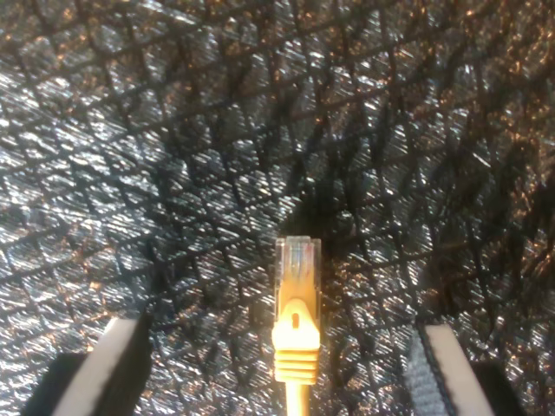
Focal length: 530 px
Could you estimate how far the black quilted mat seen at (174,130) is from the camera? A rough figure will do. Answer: 13cm
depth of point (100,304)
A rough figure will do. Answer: 14cm
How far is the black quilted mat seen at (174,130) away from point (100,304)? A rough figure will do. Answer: 5cm
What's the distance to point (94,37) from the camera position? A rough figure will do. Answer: 12cm
